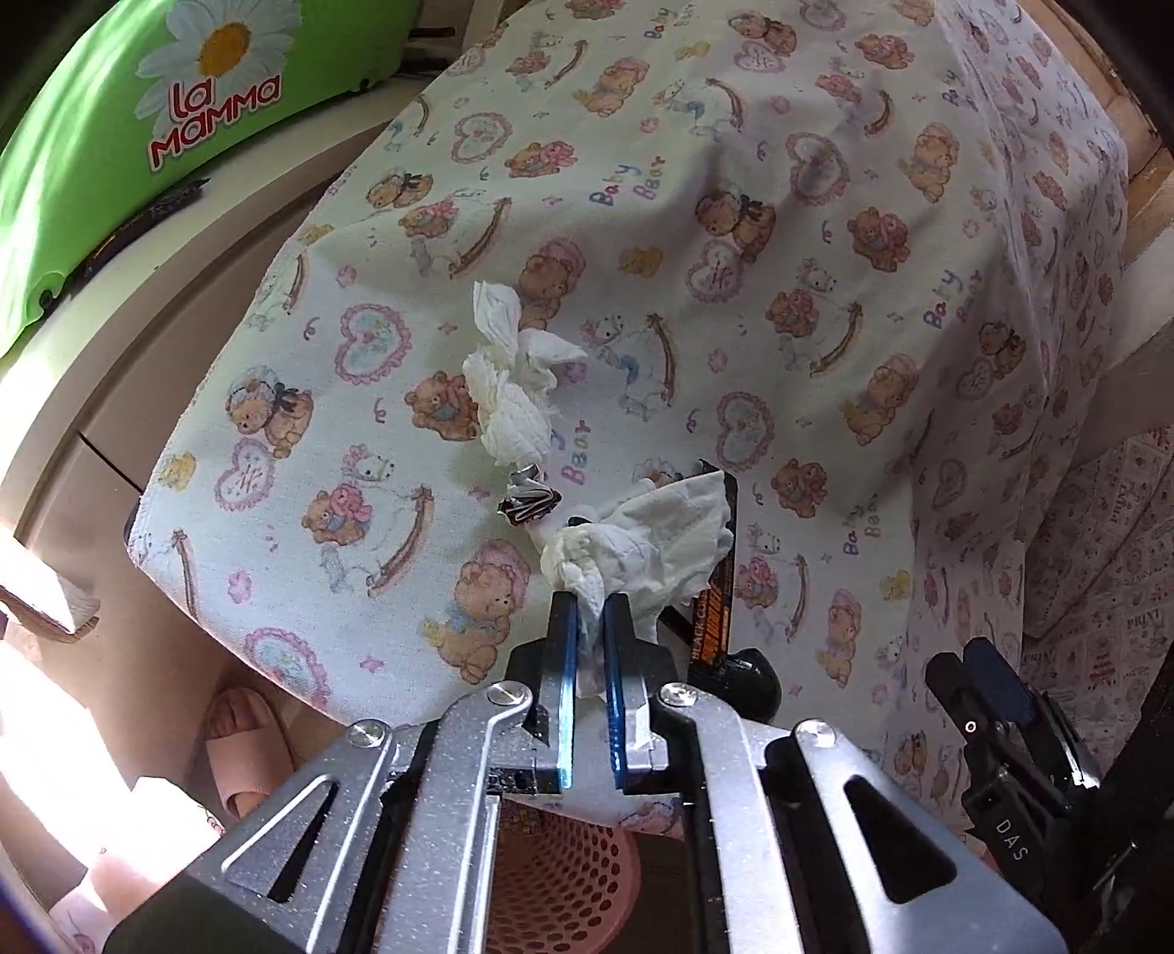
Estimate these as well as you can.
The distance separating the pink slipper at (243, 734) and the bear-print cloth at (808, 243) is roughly 25.4 inches.
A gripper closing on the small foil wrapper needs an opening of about 0.7 inches.
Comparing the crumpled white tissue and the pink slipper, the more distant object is the pink slipper.
